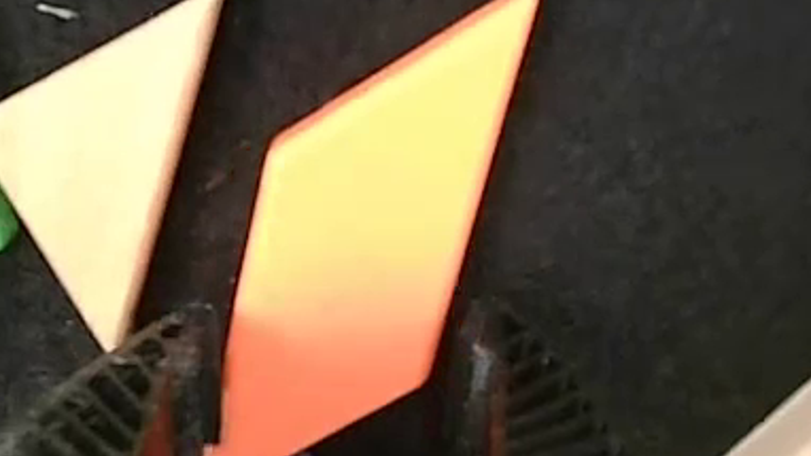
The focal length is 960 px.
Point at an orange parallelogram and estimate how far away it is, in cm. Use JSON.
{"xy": [370, 185], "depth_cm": 11.7}
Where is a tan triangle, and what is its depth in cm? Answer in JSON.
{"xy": [79, 145], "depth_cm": 11.5}
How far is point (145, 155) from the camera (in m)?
0.12
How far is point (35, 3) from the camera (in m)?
0.12
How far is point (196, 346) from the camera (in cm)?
11.9
